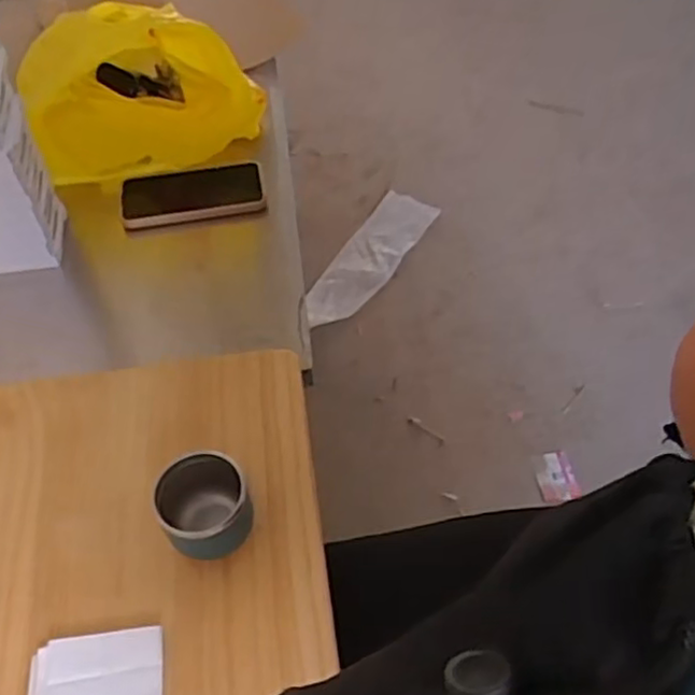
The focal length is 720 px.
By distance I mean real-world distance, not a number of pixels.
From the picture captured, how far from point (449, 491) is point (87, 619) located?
0.73m

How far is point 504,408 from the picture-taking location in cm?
124.3

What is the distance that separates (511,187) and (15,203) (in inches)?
45.04

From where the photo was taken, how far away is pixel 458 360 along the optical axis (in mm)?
1316

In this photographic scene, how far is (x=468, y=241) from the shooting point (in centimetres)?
151.3

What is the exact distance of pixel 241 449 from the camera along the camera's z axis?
582 millimetres

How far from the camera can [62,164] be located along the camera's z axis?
92.9cm

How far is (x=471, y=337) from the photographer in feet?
4.44

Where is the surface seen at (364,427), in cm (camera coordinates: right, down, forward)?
(2.8, 13.5, 120.3)

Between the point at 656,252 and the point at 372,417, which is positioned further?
the point at 656,252

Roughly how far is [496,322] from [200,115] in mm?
712

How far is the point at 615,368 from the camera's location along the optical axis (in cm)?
128.7

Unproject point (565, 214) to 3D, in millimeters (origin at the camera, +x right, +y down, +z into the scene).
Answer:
(459, -279, 1528)

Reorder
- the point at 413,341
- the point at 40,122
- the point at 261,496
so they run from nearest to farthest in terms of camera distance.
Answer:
the point at 261,496 < the point at 40,122 < the point at 413,341

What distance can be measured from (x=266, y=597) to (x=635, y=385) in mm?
936

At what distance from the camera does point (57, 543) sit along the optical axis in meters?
0.52

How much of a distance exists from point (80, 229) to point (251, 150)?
23.0cm

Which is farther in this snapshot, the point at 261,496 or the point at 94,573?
the point at 261,496

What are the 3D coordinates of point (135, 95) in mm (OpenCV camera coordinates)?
(-296, -351, 1005)

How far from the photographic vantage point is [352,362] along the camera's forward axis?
1281mm

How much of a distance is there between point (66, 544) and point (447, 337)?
938 mm

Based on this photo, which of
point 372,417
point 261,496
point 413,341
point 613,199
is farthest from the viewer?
point 613,199
